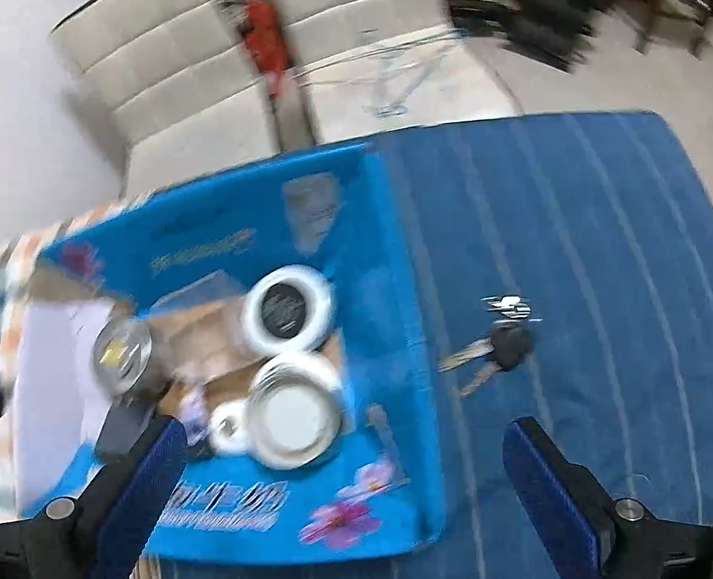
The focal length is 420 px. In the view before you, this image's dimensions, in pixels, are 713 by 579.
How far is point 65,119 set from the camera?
0.868 m

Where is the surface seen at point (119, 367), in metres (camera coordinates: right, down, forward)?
(-0.196, 0.063, 0.305)

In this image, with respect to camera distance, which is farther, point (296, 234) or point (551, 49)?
point (551, 49)

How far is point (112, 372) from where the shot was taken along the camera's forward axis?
0.304 m

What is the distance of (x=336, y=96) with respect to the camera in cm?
84.7

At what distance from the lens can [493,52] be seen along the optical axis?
1.385 metres

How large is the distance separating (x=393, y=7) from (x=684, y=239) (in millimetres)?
835

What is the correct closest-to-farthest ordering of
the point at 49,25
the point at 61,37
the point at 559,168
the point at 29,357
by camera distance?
the point at 29,357 → the point at 559,168 → the point at 61,37 → the point at 49,25

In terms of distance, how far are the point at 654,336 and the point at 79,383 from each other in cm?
51.8

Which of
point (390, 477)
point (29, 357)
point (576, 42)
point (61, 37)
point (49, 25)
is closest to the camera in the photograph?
point (390, 477)

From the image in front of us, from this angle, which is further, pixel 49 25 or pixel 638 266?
pixel 49 25

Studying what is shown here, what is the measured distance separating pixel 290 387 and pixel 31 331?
24.7 cm

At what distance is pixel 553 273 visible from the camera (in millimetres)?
325

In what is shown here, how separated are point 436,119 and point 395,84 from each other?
144 millimetres

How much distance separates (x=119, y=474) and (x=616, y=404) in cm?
33.0

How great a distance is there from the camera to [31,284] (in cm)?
30.0

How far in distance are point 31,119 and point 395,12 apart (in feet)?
3.040

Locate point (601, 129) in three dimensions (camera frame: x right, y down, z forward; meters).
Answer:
(0.259, -0.170, 0.366)

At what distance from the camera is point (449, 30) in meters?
0.876

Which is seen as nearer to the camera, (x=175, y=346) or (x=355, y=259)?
(x=355, y=259)

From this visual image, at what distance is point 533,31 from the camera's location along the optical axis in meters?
1.237

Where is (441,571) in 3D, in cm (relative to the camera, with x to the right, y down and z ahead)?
(6.5, 20.8, 25.7)

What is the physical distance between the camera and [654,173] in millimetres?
337
